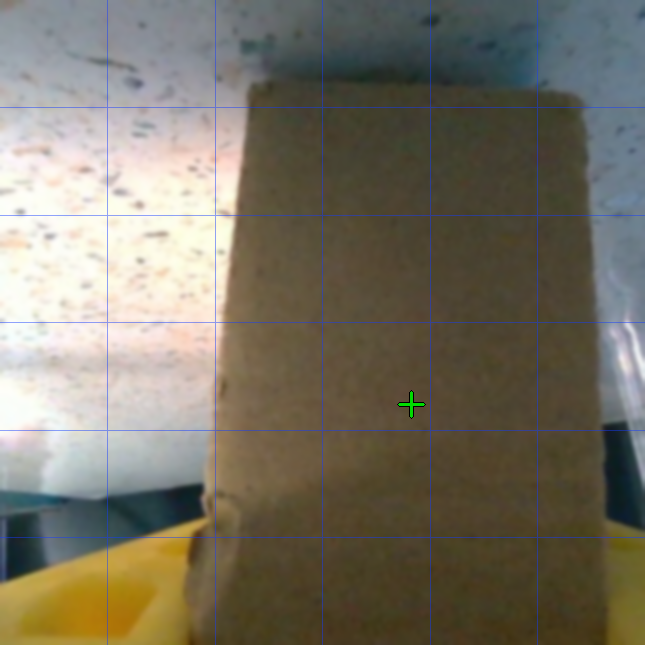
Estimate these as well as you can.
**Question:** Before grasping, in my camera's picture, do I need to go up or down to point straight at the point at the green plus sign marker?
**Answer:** Up

